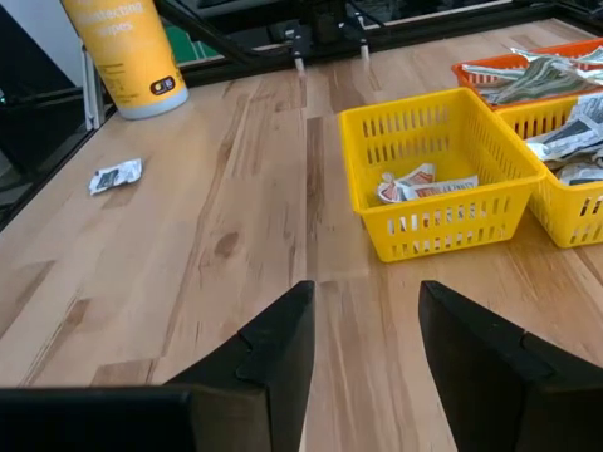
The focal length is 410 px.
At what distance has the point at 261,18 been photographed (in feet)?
3.130

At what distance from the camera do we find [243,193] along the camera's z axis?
15.46 inches

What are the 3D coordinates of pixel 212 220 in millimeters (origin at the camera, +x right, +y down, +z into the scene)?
(-77, -5, 368)

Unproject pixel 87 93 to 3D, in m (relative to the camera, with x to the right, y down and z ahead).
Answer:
(-0.318, -0.198, 0.635)

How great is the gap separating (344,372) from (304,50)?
568 mm

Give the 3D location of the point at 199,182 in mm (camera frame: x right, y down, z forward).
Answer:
(-103, -44, 427)

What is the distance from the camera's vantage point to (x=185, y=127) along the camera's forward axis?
1.825 ft

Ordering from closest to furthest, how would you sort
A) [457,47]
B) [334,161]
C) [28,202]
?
1. [334,161]
2. [28,202]
3. [457,47]

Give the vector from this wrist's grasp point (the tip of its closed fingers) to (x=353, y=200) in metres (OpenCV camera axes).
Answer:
(0.013, -0.034, 0.136)

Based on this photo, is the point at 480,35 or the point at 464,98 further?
the point at 480,35

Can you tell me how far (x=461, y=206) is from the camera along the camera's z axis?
239 mm

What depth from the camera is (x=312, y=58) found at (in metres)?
0.669

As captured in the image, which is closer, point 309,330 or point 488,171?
point 309,330

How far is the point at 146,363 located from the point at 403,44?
2.025ft

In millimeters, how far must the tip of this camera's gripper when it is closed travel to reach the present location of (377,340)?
134

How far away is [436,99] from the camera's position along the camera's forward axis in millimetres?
341

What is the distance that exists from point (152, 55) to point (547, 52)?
0.491 m

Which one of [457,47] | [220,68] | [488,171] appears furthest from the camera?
[220,68]

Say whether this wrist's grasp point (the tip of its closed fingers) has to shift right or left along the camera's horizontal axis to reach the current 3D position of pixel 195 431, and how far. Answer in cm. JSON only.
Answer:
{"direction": "left", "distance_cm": 2.8}

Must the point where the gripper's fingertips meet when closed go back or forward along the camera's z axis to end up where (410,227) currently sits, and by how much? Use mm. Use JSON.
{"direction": "forward", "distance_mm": 141}

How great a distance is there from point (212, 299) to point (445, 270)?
6.23 inches

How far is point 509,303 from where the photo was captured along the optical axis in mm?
230

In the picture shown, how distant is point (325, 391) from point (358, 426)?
2.6 centimetres

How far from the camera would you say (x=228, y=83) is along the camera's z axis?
26.70 inches

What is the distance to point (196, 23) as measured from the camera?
0.664 meters

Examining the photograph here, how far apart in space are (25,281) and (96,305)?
0.298 ft

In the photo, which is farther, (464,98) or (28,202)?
(28,202)
